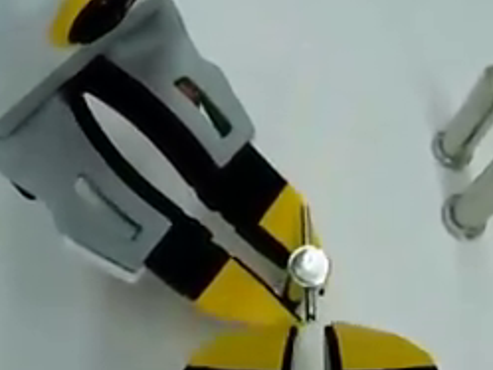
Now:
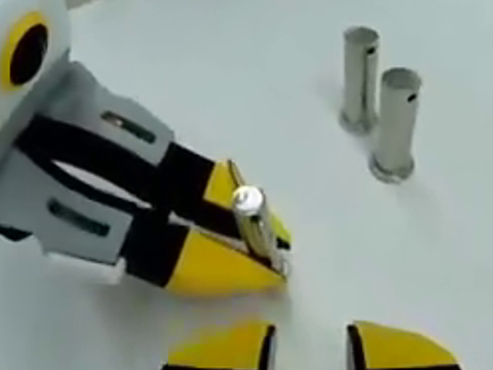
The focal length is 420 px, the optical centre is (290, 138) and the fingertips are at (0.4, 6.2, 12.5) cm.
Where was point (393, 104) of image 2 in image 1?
out of view
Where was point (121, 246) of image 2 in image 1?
[148, 253]
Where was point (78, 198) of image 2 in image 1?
[114, 181]
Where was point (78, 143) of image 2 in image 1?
[138, 104]
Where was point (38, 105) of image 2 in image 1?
[103, 48]
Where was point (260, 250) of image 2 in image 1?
[294, 298]
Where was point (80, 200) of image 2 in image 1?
[115, 184]
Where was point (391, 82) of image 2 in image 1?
out of view
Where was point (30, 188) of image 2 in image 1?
[61, 152]
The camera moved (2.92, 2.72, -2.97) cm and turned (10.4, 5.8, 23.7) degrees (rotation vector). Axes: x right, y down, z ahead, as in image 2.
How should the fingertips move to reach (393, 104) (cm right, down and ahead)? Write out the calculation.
In image 1: out of view, so can't triangulate
Depth: about 19.7 cm
Right of the camera = (x - centre x) * depth / focal length = (393 - 290) * 19.7 / 420 = 4.8 cm
Down from the camera = (y - centre y) * depth / focal length = (104 - 138) * 19.7 / 420 = -1.6 cm
From the fingertips = (right, down, depth) - fingertips = (4.8, -1.6, 19.7) - (0.4, 6.2, 12.5) = (4.4, -7.8, 7.2) cm
Between the fingers? no
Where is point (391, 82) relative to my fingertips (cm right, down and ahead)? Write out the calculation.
In image 1: out of view, so can't triangulate
Depth: about 19.3 cm
Right of the camera = (x - centre x) * depth / focal length = (391 - 290) * 19.3 / 420 = 4.6 cm
Down from the camera = (y - centre y) * depth / focal length = (82 - 138) * 19.3 / 420 = -2.6 cm
From the fingertips = (right, down, depth) - fingertips = (4.6, -2.6, 19.3) - (0.4, 6.2, 12.5) = (4.2, -8.8, 6.8) cm
Between the fingers? no
